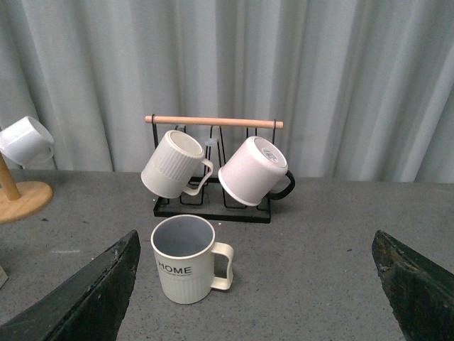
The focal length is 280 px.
lateral move to align with the handle at column 223, row 249: 0.014 m to the left
lateral move to align with the cup at column 185, row 246: 0.074 m to the left
fingers to the cup at column 185, row 246 forward along the tool axis: 0.245 m
wrist cam up-down from the gripper's centerline to the cup at column 185, row 246: 0.246 m down
the handle at column 223, row 249 distance to camera: 0.366 m
the handle at column 223, row 249 vertical displacement from TCP boresight, wrist camera: 0.198 m down
